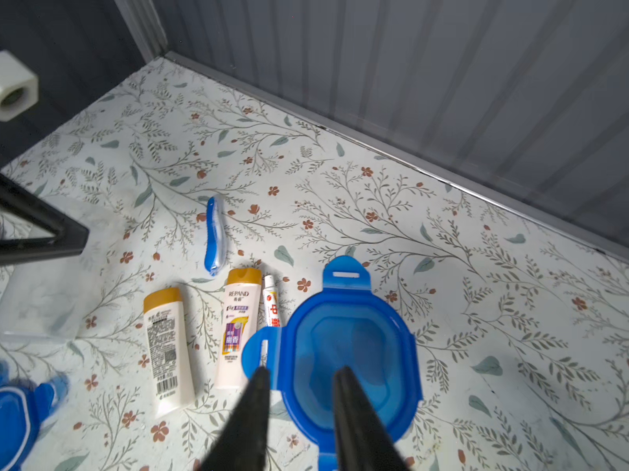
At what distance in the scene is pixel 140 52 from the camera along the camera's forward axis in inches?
21.97

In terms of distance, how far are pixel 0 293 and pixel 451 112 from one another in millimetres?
624

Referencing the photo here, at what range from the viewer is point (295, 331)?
167 millimetres

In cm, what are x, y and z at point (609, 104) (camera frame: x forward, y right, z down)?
(28.3, 30.5, -12.7)

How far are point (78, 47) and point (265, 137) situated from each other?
39.4cm

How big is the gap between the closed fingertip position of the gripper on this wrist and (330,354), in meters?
0.07

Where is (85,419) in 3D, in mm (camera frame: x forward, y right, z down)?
(262, -233, 174)

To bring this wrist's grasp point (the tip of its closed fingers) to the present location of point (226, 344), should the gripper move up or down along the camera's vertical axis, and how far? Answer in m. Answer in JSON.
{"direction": "down", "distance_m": 0.057}

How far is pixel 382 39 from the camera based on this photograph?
349 mm

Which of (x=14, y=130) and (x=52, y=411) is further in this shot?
(x=14, y=130)

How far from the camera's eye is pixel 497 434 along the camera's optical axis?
273 mm

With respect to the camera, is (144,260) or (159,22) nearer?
(144,260)

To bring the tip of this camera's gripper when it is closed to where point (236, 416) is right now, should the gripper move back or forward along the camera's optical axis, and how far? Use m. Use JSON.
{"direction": "back", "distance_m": 0.025}

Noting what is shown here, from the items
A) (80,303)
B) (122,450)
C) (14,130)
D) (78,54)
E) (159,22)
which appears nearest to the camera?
(122,450)

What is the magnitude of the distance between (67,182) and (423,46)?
535 mm

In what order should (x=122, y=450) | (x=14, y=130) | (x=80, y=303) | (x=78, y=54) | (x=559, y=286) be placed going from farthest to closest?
(x=78, y=54) → (x=14, y=130) → (x=559, y=286) → (x=80, y=303) → (x=122, y=450)

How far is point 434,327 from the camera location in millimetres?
316

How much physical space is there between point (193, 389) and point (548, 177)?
19.73 inches

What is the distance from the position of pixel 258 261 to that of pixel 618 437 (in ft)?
1.36

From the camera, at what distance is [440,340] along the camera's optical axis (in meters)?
0.31

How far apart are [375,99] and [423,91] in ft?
0.24

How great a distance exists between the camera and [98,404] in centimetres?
26.9

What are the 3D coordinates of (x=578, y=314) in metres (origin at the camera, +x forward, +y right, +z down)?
(0.330, 0.316, 0.089)

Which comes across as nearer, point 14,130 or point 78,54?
point 14,130

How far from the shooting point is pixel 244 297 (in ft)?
0.98

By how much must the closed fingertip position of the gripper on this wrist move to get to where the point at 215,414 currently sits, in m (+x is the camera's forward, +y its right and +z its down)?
(0.174, -0.099, 0.122)

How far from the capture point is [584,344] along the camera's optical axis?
315 mm
